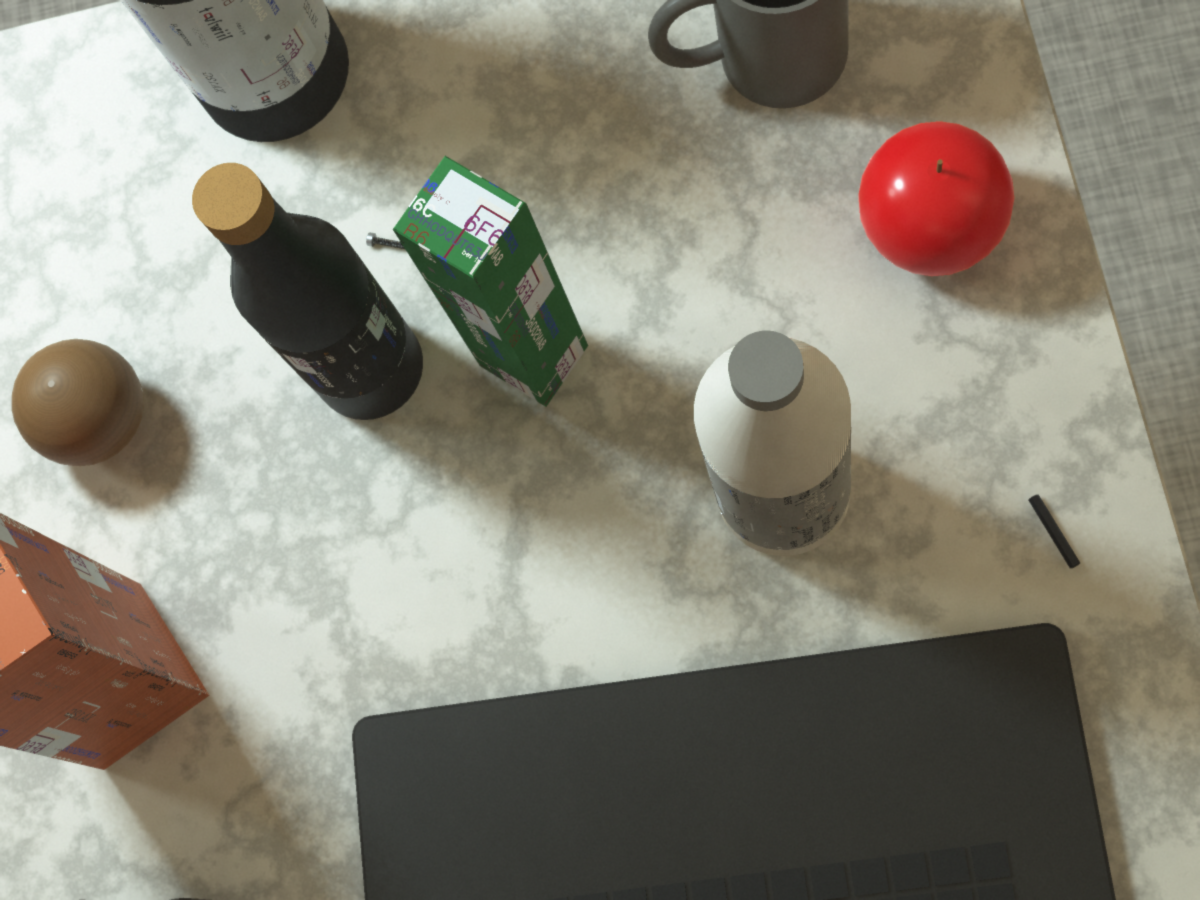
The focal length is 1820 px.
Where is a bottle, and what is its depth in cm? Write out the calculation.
Pixel: (776, 442)
Opposite edges: (699, 442), (850, 442)
Apparent size = 850 - 699 = 151 px
True size ~ 6.4 cm
Distance from the camera = focal length * true size / apparent size = 1820 * 6.4 / 151 = 77.1 cm
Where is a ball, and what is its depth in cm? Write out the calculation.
Pixel: (77, 402)
Opposite edges: (11, 402), (143, 402)
Apparent size = 143 - 11 = 132 px
True size ~ 6.5 cm
Distance from the camera = focal length * true size / apparent size = 1820 * 6.5 / 132 = 89.6 cm
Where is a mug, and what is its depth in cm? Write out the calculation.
Pixel: (765, 46)
Opposite edges: (654, 54), (847, 54)
Apparent size = 847 - 654 = 193 px
True size ~ 10.3 cm
Distance from the camera = focal length * true size / apparent size = 1820 * 10.3 / 193 = 97.1 cm
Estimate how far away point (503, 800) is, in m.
0.889
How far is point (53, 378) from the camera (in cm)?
92.0
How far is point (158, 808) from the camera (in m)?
0.923
